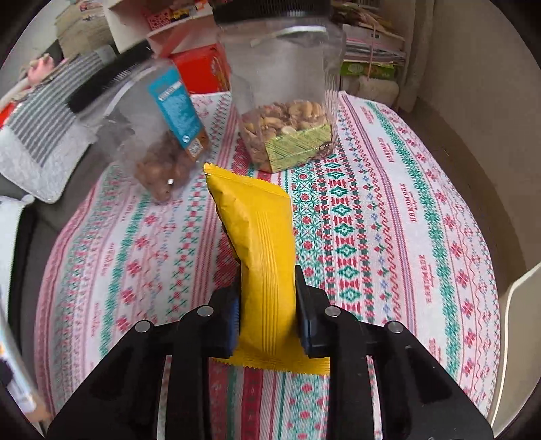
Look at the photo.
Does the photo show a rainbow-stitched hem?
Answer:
no
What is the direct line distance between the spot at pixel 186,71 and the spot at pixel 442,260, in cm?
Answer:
79.6
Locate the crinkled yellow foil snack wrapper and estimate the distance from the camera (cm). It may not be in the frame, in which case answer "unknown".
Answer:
260,250, 8.7 cm
